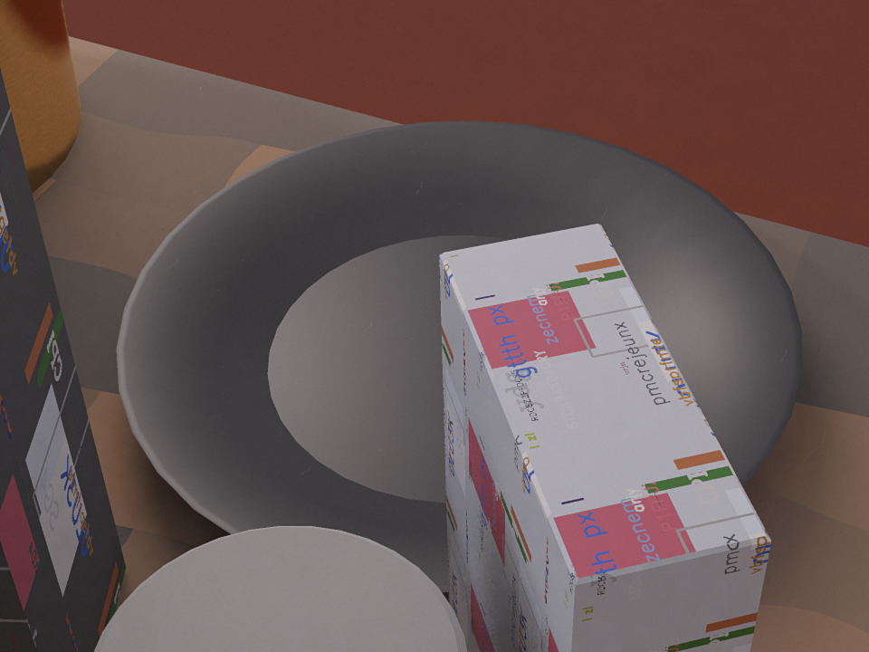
Depth-wise, the surface at <645, 177> or the surface at <555, 240>: which comes first? -> surface at <555, 240>
Depth-wise, the surface at <741, 421> or the surface at <501, 599>: which comes first? -> surface at <501, 599>
Depth-wise, the surface at <814, 97> or the surface at <331, 240>: which comes first? -> surface at <331, 240>
How far is the plate at <343, 325> from me, looking through this camera in metres? No need to be exact. Just the number. -> 0.59
Would you say the surface at <744, 225> sits under 1 m away from the camera? (Y/N) -> Y
Please estimate how far the surface at <501, 599> lies from the plate at <343, 325>. In metres, please. No need to be exact. Just the number. -> 0.24
What's the length of the vector from the surface at <741, 421> to the surface at <555, 240> in metres? No need to be exact. Just the number. -> 0.20
